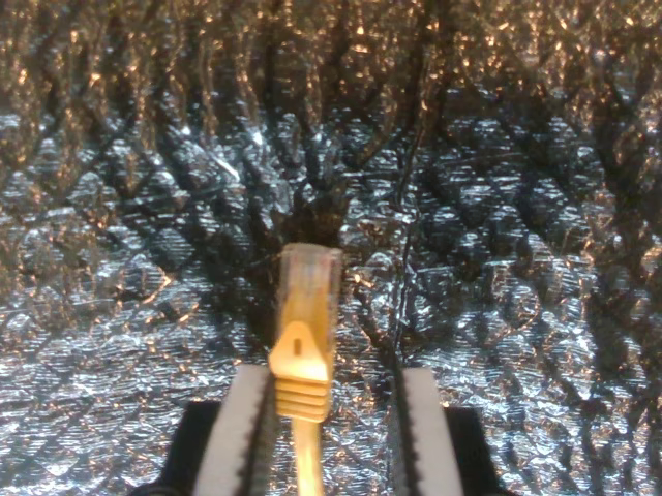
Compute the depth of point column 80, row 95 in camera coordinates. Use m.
0.116 m.
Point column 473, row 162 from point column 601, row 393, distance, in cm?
6.9 cm.
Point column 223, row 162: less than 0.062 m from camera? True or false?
False.
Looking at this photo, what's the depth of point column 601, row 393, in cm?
15.1 cm.
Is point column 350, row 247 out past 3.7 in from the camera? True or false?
True.
